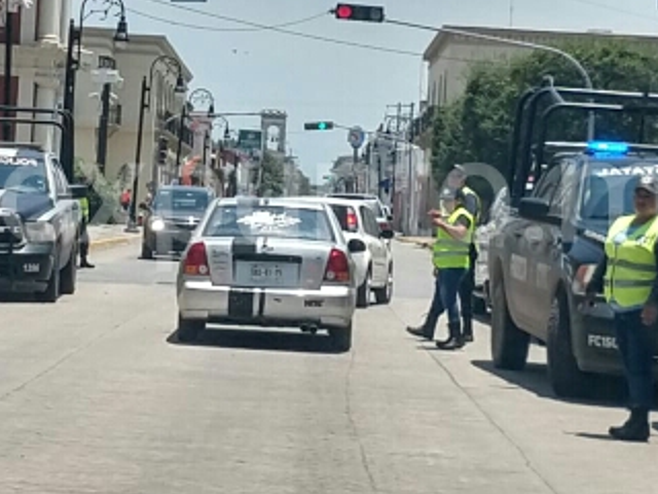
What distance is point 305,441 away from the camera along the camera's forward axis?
11542 millimetres

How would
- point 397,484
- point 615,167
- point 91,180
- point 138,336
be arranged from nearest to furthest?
point 397,484 < point 615,167 < point 138,336 < point 91,180

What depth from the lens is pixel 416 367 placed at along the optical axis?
17.4 meters

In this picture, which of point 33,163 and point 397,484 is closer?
point 397,484

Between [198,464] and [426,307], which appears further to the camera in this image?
[426,307]

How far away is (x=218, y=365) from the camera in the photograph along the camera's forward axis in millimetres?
16316

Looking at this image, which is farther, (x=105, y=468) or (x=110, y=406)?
(x=110, y=406)

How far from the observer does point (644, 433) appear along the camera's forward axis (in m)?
12.5

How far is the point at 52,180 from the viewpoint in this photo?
2444 centimetres

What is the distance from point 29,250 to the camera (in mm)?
22936

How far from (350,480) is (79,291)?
17599 millimetres

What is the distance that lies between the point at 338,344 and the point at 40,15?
1935 inches

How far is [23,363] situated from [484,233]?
10132 mm

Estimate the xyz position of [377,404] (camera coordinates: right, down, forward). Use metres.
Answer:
(0.36, 1.17, 13.90)

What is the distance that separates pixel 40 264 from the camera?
23042mm

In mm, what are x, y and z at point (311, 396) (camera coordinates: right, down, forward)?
(-135, 1141, 14225)

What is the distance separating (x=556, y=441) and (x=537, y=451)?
0.64m

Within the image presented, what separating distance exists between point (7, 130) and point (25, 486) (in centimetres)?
4174

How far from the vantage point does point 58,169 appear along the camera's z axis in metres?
25.1

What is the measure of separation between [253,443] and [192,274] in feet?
22.6

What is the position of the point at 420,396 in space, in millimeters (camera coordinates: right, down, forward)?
(721, 1177, 14731)

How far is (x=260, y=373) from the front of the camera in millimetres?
15773

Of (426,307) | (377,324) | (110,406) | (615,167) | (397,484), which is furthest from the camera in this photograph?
(426,307)
